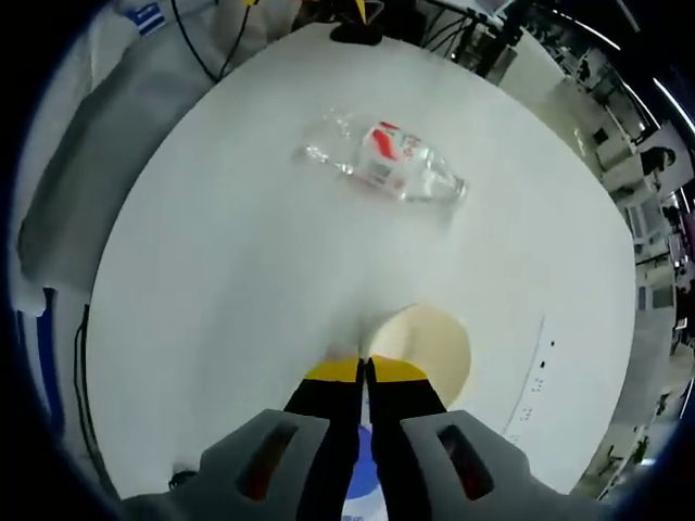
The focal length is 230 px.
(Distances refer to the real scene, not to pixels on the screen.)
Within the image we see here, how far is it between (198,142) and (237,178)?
0.323ft

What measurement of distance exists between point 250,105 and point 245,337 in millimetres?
283

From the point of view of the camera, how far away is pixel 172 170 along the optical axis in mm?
200

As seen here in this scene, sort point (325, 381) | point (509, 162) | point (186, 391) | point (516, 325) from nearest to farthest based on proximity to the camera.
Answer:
point (325, 381)
point (186, 391)
point (516, 325)
point (509, 162)

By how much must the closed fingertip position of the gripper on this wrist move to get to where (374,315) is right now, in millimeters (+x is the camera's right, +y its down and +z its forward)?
(1, -1, 69)

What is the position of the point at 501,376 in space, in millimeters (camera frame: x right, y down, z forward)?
(159, 139, 196)

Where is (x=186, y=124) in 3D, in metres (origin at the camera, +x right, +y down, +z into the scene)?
(-0.249, -0.185, 0.218)

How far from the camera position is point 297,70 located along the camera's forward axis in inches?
10.43

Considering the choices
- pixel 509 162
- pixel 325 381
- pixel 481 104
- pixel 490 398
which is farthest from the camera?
pixel 481 104

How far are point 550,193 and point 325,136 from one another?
1.190 feet

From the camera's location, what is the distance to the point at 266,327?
0.181 m

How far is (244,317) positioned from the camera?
0.590 feet

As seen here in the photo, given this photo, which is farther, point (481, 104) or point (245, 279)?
point (481, 104)

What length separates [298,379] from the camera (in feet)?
0.569

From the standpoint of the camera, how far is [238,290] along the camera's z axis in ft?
0.606

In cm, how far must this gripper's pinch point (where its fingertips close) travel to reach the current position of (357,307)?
7.1

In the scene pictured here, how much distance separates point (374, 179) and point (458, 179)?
0.080m

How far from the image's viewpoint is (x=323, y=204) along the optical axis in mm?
215

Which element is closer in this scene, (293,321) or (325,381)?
(325,381)

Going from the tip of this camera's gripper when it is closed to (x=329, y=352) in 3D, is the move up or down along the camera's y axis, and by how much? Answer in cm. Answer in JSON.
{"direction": "down", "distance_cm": 3.0}

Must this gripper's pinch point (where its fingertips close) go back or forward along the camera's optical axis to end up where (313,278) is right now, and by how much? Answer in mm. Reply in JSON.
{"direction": "forward", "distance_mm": 70}

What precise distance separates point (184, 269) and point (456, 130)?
0.376 meters

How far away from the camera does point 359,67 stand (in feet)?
0.925

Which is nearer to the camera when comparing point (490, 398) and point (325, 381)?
point (325, 381)

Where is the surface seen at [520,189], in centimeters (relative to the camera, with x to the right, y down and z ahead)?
(23.2, -9.3, 26.5)

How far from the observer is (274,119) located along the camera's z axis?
0.234 m

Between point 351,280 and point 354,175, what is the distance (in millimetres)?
107
